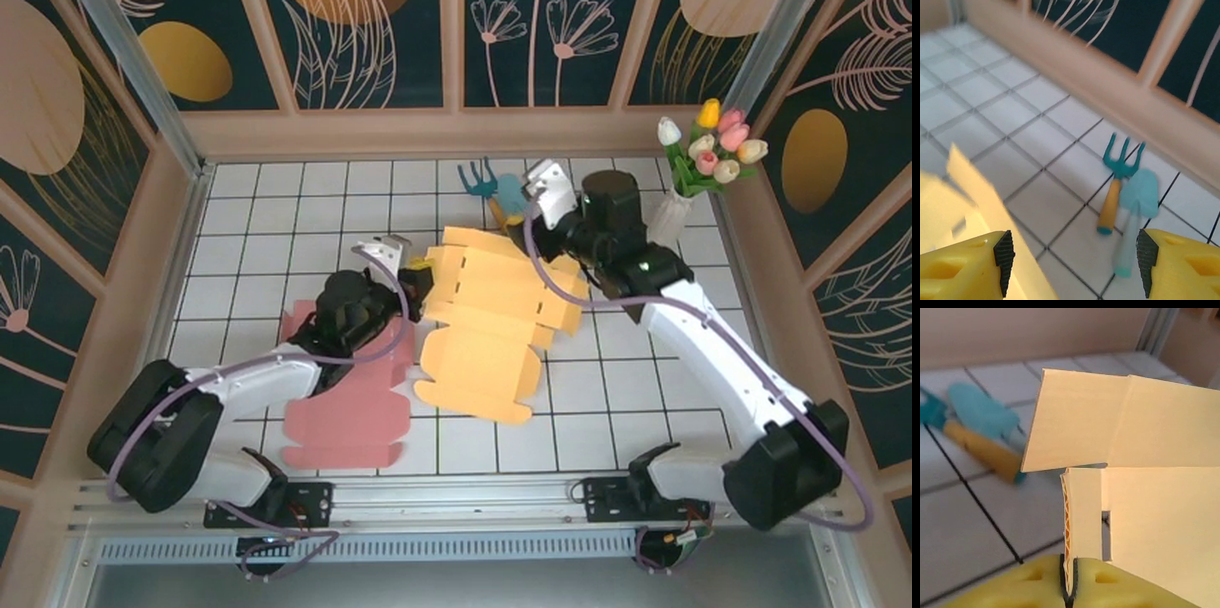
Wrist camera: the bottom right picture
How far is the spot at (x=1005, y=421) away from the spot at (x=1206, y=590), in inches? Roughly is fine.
approx 12 inches
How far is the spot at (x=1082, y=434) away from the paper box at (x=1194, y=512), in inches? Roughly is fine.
approx 3 inches
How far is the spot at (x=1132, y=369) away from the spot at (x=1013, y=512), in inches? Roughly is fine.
approx 17 inches
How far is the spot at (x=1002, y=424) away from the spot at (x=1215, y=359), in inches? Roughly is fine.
approx 19 inches
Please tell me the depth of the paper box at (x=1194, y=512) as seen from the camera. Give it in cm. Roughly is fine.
It's 19 centimetres away.
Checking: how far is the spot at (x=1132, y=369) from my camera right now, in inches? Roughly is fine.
It's about 27 inches away.
